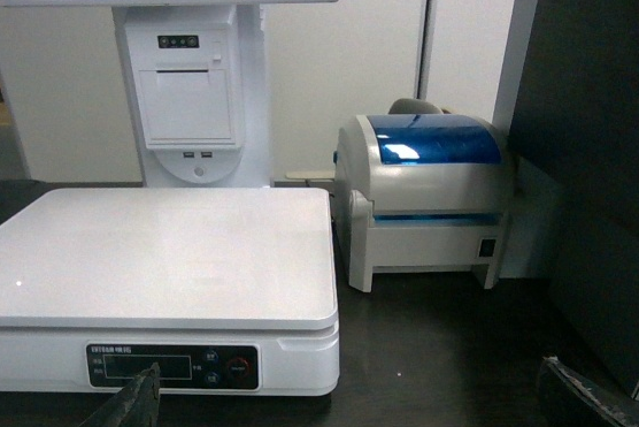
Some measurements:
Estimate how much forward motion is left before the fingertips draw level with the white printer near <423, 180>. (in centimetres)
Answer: About 38.4 cm.
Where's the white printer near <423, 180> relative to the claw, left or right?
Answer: Right.
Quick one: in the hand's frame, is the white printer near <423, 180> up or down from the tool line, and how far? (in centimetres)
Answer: Down by 8.1 cm.
